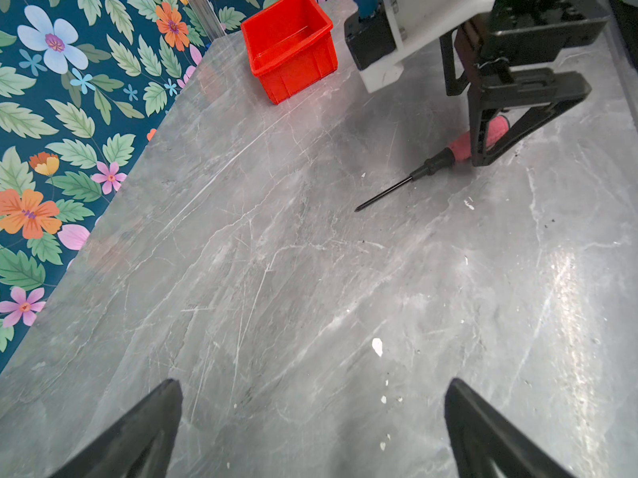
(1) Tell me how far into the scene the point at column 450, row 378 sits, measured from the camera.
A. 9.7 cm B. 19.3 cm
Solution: B
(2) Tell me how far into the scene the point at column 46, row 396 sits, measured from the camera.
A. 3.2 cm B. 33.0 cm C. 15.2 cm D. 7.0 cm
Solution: B
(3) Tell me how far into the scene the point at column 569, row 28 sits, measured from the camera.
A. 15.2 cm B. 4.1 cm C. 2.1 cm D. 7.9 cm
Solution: A
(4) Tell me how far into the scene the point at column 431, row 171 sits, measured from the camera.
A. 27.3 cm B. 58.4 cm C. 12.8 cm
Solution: A
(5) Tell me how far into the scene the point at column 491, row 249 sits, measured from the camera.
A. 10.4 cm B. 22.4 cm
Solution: B
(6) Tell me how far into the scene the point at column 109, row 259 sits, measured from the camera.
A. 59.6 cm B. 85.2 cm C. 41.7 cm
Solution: C
